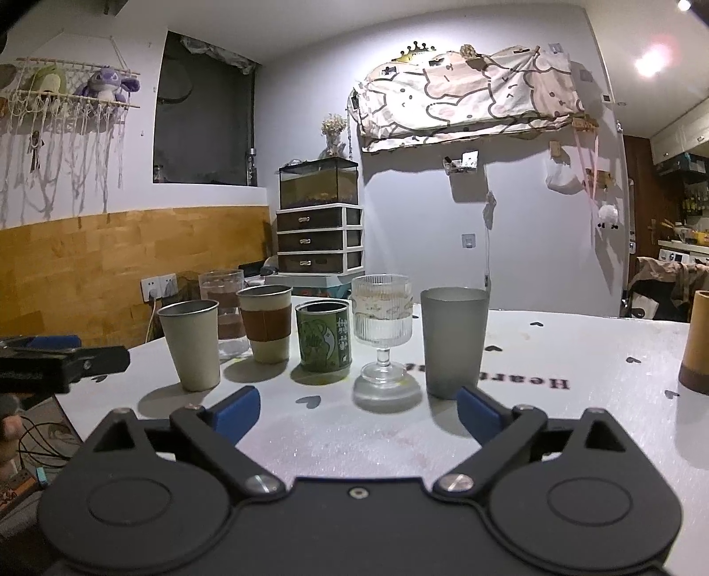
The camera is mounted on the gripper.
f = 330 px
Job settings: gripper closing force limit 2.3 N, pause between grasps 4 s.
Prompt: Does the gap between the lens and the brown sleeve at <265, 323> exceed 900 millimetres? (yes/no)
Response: No

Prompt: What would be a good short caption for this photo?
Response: Assorted cups on a white table

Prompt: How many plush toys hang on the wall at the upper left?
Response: Two

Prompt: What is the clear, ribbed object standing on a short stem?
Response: A drinking glass

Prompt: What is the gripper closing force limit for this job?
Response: The gripper closing force limit is 2.3 N.

